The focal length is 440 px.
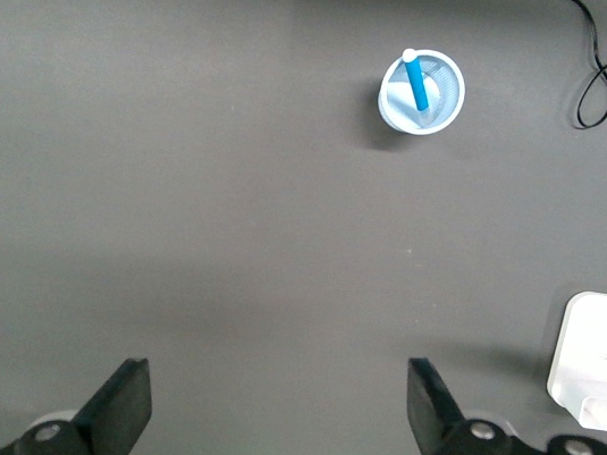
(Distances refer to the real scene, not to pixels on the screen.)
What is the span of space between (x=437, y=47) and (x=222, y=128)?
0.989 ft

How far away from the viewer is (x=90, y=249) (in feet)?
2.092

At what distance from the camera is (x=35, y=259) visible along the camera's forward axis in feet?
2.118

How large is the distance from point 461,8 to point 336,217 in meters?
0.313

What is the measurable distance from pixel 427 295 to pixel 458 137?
0.221m

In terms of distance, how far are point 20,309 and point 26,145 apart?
0.814ft

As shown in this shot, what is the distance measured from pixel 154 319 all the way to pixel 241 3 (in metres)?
0.459

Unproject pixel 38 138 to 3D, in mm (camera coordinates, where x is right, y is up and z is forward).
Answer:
(-377, 126, 613)

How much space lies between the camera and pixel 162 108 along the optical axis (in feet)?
1.952

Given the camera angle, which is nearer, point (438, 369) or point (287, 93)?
point (287, 93)

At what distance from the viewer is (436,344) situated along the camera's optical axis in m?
0.633

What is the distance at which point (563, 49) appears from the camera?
55.4cm

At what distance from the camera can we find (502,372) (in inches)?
25.02

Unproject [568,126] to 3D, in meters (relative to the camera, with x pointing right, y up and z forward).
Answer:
(0.347, 0.132, 0.570)

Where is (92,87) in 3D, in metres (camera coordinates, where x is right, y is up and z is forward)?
(-0.291, 0.193, 0.595)

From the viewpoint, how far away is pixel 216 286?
637 millimetres

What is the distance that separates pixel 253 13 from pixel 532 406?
0.677 meters

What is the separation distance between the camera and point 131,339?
0.660 m

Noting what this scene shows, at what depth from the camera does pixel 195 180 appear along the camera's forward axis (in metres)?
0.610

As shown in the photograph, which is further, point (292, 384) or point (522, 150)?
point (292, 384)
